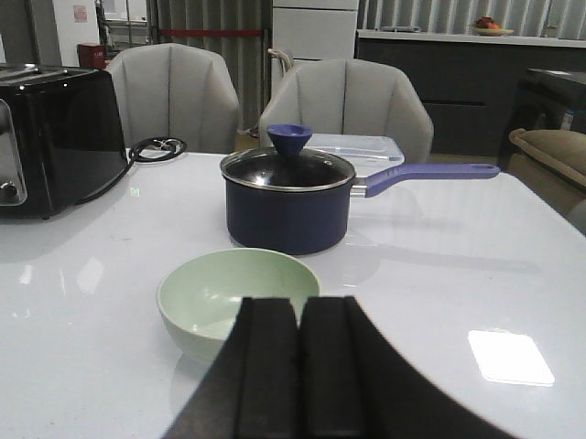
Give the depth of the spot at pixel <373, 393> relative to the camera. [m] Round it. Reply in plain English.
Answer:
Roughly 0.08m.
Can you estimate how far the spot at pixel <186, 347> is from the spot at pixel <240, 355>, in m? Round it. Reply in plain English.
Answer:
approx 0.26m
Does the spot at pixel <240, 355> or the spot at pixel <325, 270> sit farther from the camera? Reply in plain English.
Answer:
The spot at pixel <325, 270> is deeper.
